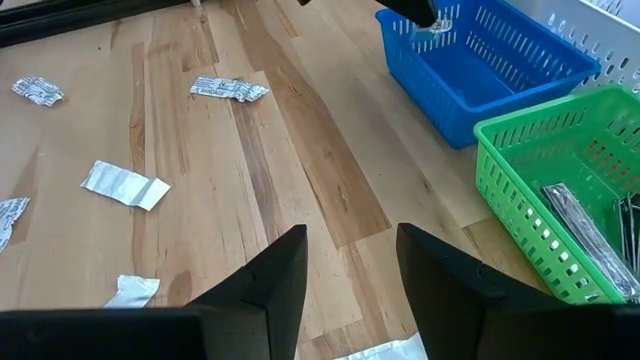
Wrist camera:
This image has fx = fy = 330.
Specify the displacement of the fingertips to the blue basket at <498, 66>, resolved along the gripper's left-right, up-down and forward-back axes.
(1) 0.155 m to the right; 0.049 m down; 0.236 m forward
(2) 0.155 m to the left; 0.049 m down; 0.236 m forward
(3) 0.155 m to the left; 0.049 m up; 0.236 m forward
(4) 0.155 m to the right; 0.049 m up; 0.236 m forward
4
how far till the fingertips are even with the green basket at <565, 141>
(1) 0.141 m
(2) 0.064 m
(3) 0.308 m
1
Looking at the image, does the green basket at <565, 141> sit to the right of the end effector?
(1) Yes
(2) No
1
